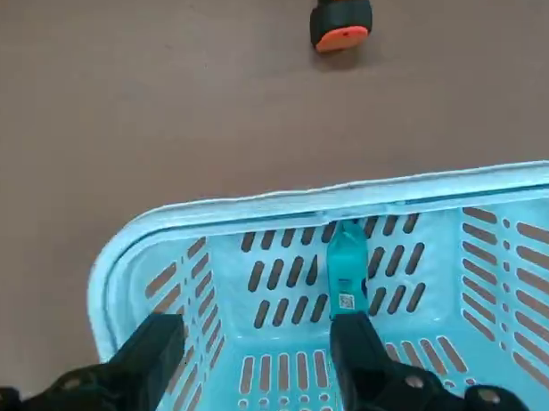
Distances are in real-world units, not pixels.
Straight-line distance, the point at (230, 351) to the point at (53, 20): 380 mm.
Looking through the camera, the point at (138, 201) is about 372 mm away.
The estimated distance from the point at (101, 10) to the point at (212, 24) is 107 mm.
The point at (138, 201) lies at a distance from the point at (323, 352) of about 260 mm.
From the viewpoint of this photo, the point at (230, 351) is 377 mm away.
